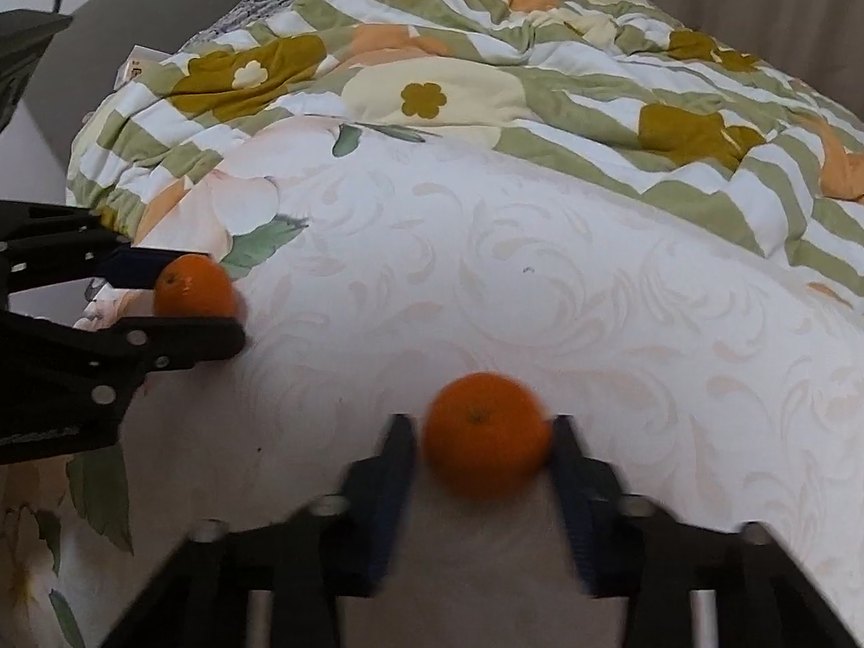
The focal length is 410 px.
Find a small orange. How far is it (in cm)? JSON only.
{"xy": [485, 440], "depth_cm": 10.0}
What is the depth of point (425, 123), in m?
0.522
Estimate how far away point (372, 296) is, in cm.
15.8
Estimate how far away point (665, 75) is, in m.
0.590
